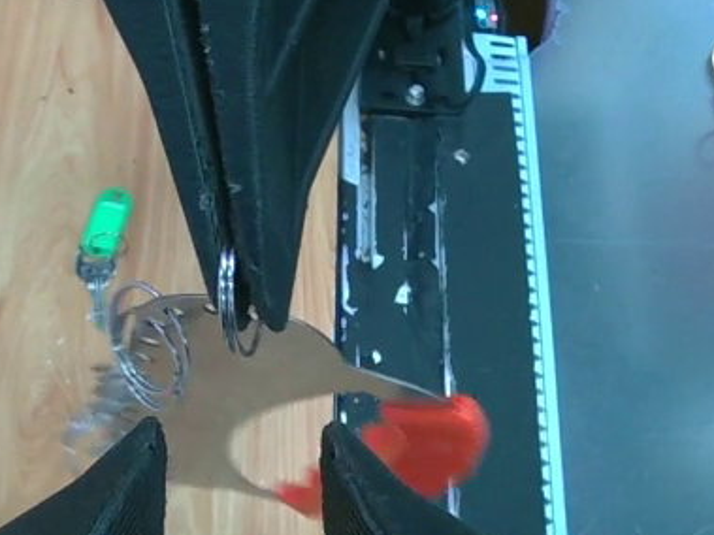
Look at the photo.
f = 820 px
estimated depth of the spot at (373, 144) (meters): 0.547
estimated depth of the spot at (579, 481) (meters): 0.480
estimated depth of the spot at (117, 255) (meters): 0.480
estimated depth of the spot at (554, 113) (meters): 0.584
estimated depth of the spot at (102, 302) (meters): 0.467
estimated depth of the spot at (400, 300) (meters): 0.506
